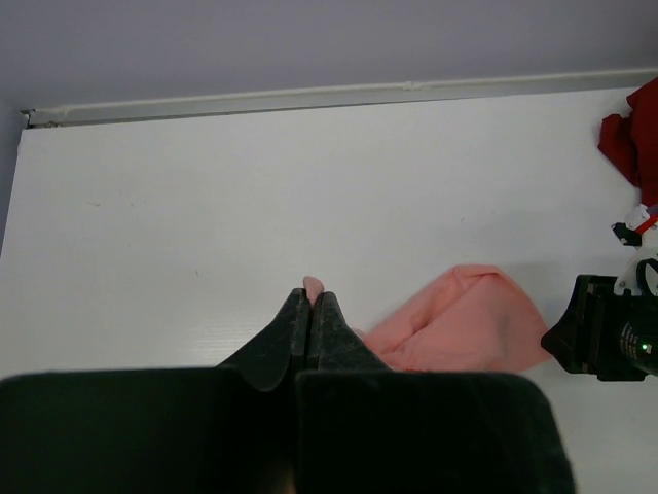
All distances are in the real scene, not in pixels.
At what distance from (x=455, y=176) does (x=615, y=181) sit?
222 millimetres

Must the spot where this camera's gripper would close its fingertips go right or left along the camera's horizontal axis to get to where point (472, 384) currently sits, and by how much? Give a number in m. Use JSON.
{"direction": "right", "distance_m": 0.018}

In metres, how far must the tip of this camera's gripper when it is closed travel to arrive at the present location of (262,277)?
0.397

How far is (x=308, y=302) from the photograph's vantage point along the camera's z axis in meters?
0.129

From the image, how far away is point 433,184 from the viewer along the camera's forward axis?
1.856 feet

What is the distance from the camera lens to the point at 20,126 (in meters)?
0.635

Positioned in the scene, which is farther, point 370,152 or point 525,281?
point 370,152

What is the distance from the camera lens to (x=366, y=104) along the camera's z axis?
24.07 inches

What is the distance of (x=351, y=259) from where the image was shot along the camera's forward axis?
21.25 inches

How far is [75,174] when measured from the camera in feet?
1.937

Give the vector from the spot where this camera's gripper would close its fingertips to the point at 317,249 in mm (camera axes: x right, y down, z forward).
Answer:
(-14, -21, 395)

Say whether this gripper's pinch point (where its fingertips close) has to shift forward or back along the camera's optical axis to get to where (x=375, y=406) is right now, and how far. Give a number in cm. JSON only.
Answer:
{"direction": "back", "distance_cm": 11.7}

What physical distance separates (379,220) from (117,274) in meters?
0.365

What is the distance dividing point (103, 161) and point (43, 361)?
0.291 meters

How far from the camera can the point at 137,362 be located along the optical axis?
511 millimetres

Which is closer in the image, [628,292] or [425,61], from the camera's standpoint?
[628,292]

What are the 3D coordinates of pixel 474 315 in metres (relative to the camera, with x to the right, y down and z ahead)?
(0.174, 0.076, 0.489)

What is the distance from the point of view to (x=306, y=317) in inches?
4.46

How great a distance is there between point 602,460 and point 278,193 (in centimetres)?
51.9

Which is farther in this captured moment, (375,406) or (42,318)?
(42,318)

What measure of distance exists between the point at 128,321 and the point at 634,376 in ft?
1.898

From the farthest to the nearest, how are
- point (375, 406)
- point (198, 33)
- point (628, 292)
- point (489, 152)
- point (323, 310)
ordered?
point (489, 152), point (198, 33), point (628, 292), point (323, 310), point (375, 406)

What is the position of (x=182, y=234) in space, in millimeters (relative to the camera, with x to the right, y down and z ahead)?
(-208, -26, 558)

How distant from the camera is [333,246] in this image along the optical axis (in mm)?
546

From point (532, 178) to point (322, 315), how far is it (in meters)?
0.546

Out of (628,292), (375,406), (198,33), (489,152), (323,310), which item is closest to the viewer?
(375,406)

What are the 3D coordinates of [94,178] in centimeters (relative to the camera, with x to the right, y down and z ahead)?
(-35.0, -10.9, 58.7)
